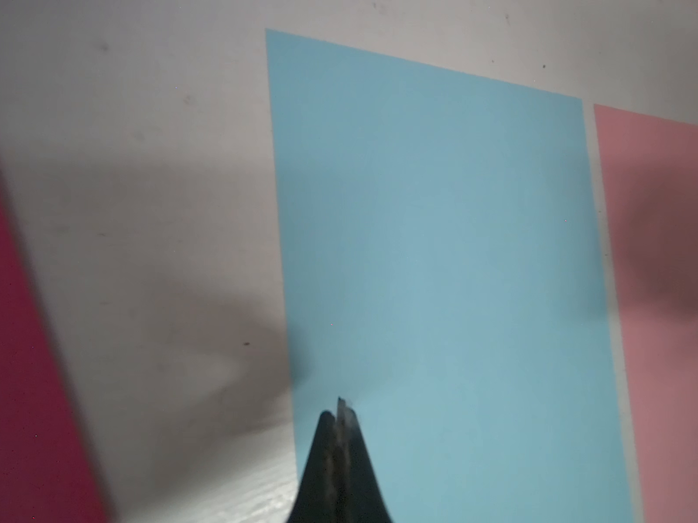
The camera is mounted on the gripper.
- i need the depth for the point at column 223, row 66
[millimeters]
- 105 mm
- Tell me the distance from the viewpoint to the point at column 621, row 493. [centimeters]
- 19.1 cm
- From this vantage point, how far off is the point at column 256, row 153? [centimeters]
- 10.8 cm
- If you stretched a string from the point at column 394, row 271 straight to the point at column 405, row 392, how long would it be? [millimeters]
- 49 mm
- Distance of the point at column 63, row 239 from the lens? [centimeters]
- 8.3 cm
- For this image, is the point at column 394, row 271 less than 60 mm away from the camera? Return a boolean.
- false
